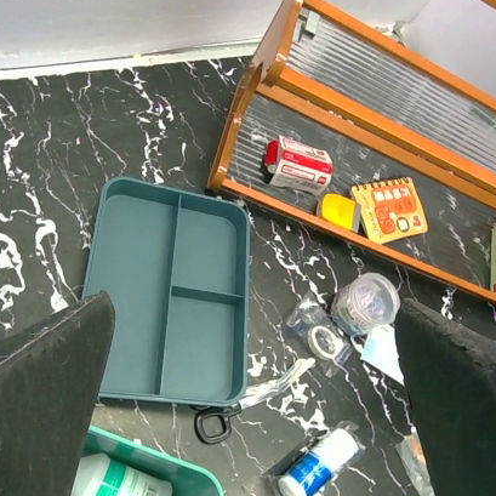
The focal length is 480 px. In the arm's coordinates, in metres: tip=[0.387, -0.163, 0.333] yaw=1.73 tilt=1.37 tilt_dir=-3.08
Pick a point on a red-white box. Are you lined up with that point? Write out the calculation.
Red-white box: pixel (298, 166)
Where the gripper would land if lowered vertically: (102, 425)
Error right in the picture ≈ 0.176 m
Error up in the picture ≈ 0.295 m
Picture right, in the arm's axes = (cos(yaw), sin(yaw)) = (cos(1.73), sin(1.73)) = (-0.159, 0.987)
Picture up, in the arm's axes = (-sin(yaw), cos(yaw)) = (-0.987, -0.159)
Move = error right × picture right + error up × picture up = 0.176 × (-0.159, 0.987) + 0.295 × (-0.987, -0.159) = (-0.319, 0.127) m
New position = tip + move = (0.387, -0.163) + (-0.319, 0.127) = (0.068, -0.036) m
Distance to move = √((-0.319)² + 0.127²) = 0.343 m
Lined up (within 0.02 m)? 0.343 ≥ 0.02, so no
